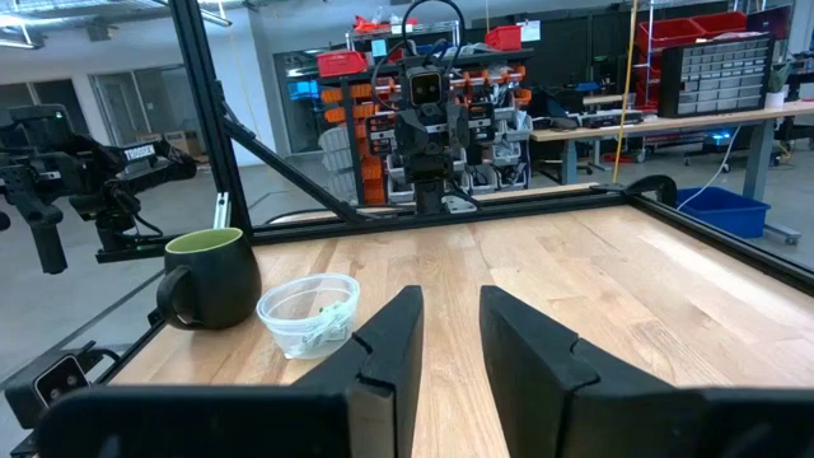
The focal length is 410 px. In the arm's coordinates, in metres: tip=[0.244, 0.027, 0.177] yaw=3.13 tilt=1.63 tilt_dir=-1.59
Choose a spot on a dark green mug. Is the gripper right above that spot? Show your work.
Dark green mug: at (207, 294)
Going straight down, the gripper lands: below the picture
Gap right in the picture ≈ -0.249 m
Gap up in the picture ≈ 0.305 m
Picture right, in the arm's axes = (cos(yaw), sin(yaw)) = (cos(3.13), sin(3.13)) = (-1.000, 0.012)
Picture up, in the arm's axes = (-sin(yaw), cos(yaw)) = (-0.012, -1.000)
Move = gap right × picture right + gap up × picture up = -0.249 × (-1.000, 0.012) + 0.305 × (-0.012, -1.000) = (0.245, -0.308) m
New position = tip + move = (0.244, 0.027) + (0.245, -0.308) = (0.489, -0.281) m
Length of the move = √(0.245² + (-0.308)²) = 0.394 m
Lined up (within 0.02 m)? 0.394 ≥ 0.02, so no
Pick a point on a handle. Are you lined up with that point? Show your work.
Handle: at (176, 291)
Going straight down, the gripper lands: below the picture
Gap right in the picture ≈ -0.267 m
Gap up in the picture ≈ 0.284 m
Picture right, in the arm's axes = (cos(yaw), sin(yaw)) = (cos(3.13), sin(3.13)) = (-1.000, 0.012)
Picture up, in the arm's axes = (-sin(yaw), cos(yaw)) = (-0.012, -1.000)
Move = gap right × picture right + gap up × picture up = -0.267 × (-1.000, 0.012) + 0.284 × (-0.012, -1.000) = (0.264, -0.287) m
New position = tip + move = (0.244, 0.027) + (0.264, -0.287) = (0.508, -0.260) m
Length of the move = √(0.264² + (-0.287)²) = 0.390 m
Lined up (within 0.02 m)? 0.390 ≥ 0.02, so no
